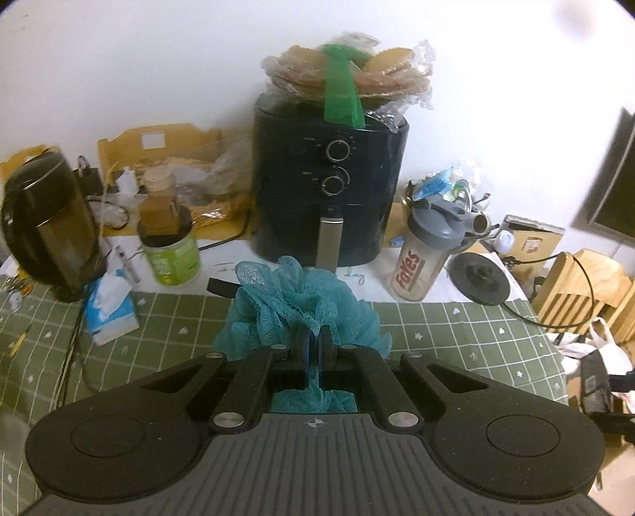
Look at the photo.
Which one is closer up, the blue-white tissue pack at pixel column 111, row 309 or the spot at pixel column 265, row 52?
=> The blue-white tissue pack at pixel column 111, row 309
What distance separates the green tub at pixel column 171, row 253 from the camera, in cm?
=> About 43.1cm
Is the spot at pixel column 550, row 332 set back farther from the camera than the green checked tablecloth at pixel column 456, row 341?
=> Yes
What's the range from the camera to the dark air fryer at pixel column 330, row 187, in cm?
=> About 41.2cm
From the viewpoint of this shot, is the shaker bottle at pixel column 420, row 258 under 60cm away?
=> Yes
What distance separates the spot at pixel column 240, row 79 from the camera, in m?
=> About 0.613m
